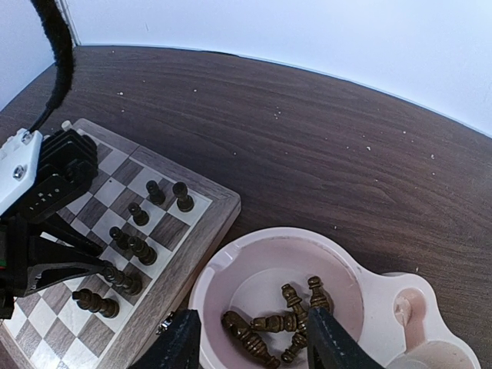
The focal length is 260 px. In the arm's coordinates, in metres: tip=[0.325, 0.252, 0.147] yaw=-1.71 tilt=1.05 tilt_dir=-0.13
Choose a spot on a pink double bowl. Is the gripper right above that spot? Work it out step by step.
Pink double bowl: pixel (388, 311)
Where the gripper would land: (256, 336)
Offset right in the picture ≈ 0.104 m
Offset up in the picture ≈ 0.007 m
Picture right, in the arm's axes = (cos(yaw), sin(yaw)) = (cos(-1.71), sin(-1.71)) = (-0.139, -0.990)
Picture up, in the arm's axes = (-sin(yaw), cos(yaw)) = (0.990, -0.139)
Move = offset right × picture right + offset up × picture up = 0.104 × (-0.139, -0.990) + 0.007 × (0.990, -0.139) = (-0.008, -0.104) m
Goal = tip + move = (0.325, 0.252) + (-0.008, -0.104) = (0.317, 0.148) m
Length of the move = √((-0.008)² + (-0.104)²) = 0.104 m
Lined up (within 0.02 m)? 0.104 ≥ 0.02, so no
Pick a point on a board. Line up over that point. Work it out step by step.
Board: pixel (48, 334)
Where the gripper would land: (256, 336)
Offset right in the picture ≈ -0.195 m
Offset up in the picture ≈ -0.026 m
Picture right, in the arm's axes = (cos(yaw), sin(yaw)) = (cos(-1.71), sin(-1.71)) = (-0.139, -0.990)
Picture up, in the arm's axes = (-sin(yaw), cos(yaw)) = (0.990, -0.139)
Move = offset right × picture right + offset up × picture up = -0.195 × (-0.139, -0.990) + (-0.026) × (0.990, -0.139) = (0.001, 0.197) m
Goal = tip + move = (0.325, 0.252) + (0.001, 0.197) = (0.326, 0.449) m
Length of the move = √(0.001² + 0.197²) = 0.197 m
Lined up before moving (within 0.02 m)? 0.197 ≥ 0.02, so no
